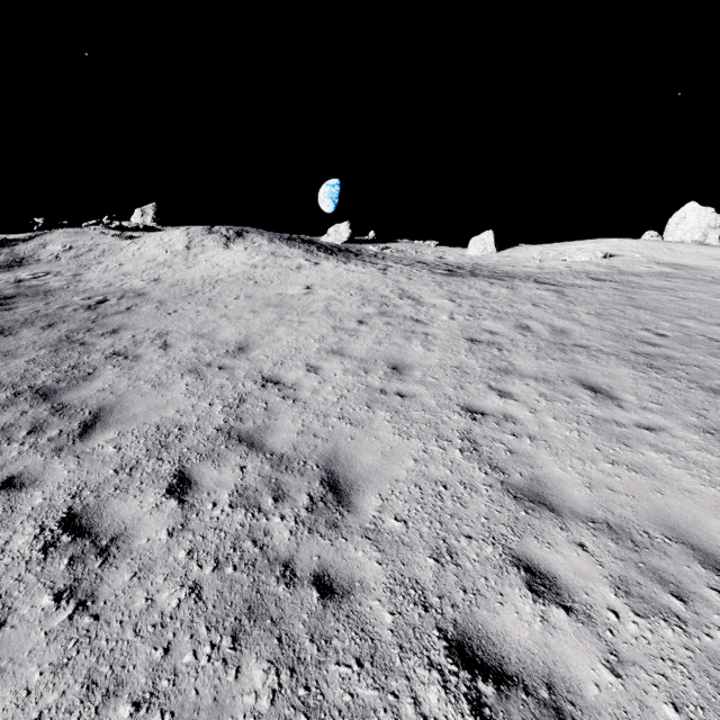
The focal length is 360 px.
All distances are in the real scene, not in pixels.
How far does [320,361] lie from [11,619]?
639 cm

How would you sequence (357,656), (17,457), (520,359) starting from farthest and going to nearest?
1. (520,359)
2. (17,457)
3. (357,656)

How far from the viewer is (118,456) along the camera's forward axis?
5.00 metres

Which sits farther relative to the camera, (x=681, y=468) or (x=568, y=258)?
(x=568, y=258)

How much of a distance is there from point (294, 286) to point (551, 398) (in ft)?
45.0

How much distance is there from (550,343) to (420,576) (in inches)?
330

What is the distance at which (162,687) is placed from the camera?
2.57 m

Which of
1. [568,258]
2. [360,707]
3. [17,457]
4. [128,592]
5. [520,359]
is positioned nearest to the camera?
[360,707]

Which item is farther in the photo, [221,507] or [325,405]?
[325,405]

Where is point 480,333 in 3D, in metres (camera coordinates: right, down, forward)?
(3.65, -0.80, 10.86)

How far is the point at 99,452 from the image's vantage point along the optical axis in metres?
5.05

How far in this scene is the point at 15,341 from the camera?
9086mm

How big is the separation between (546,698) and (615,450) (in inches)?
155

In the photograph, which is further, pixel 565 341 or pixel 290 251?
pixel 290 251

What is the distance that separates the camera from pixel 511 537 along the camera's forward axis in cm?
393

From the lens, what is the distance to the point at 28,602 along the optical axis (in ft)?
10.1

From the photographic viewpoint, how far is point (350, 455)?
5262 mm

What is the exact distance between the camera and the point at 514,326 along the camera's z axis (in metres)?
11.5

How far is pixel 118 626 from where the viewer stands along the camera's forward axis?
294 centimetres

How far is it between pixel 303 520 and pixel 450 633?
1.83 metres

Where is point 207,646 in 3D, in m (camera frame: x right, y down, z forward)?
(-1.20, 2.26, 2.84)

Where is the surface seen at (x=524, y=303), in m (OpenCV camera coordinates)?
(6.61, -2.28, 14.44)

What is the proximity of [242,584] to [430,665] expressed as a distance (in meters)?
1.74
